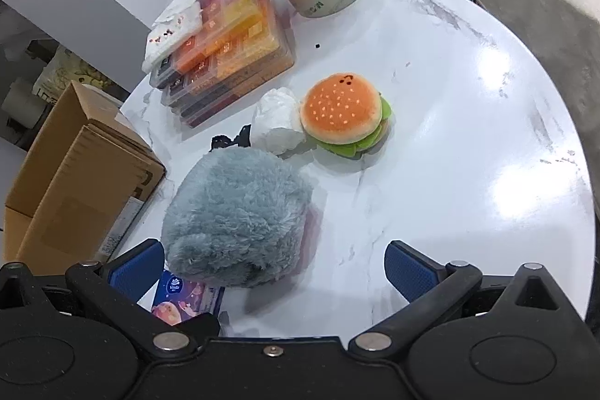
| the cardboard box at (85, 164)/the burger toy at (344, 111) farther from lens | cardboard box |
